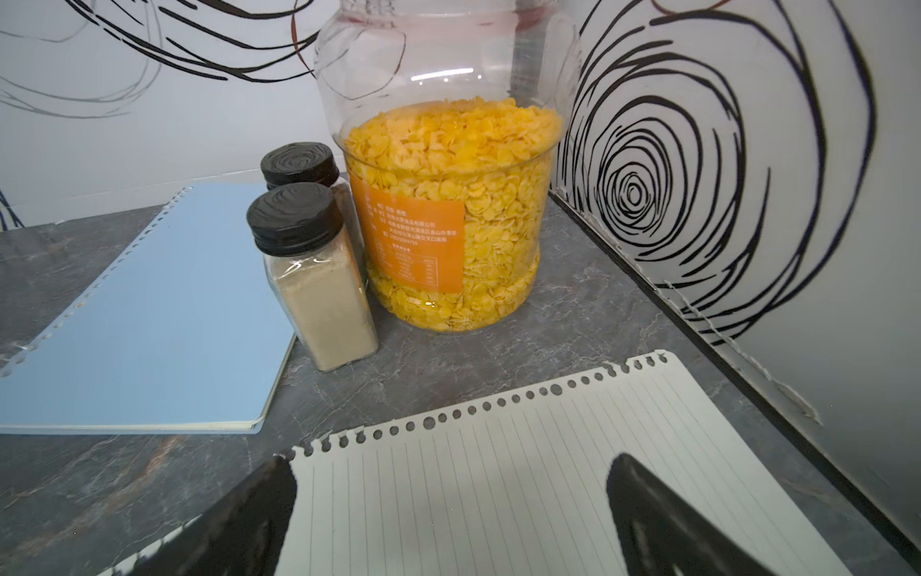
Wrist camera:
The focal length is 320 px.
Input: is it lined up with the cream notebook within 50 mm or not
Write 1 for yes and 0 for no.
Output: 0
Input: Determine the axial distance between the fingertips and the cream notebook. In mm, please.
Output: 44
